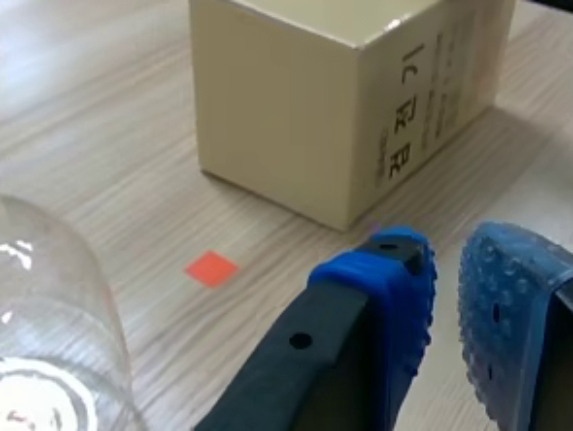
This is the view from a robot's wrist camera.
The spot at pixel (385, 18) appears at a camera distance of 32.7 centimeters.
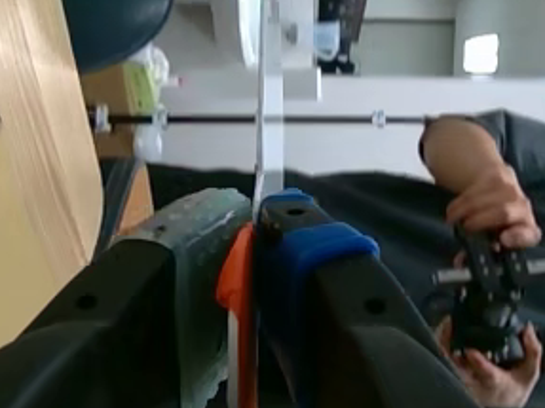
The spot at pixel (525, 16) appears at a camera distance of 281.9 centimeters.
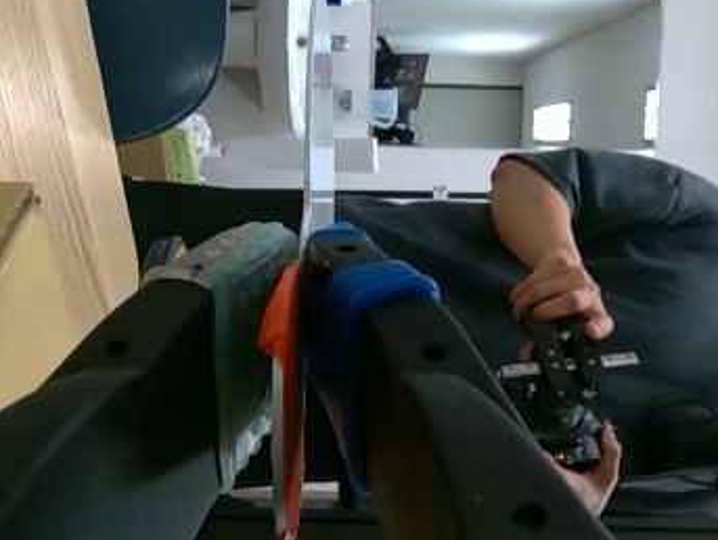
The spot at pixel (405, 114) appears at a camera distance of 292.0 centimeters.
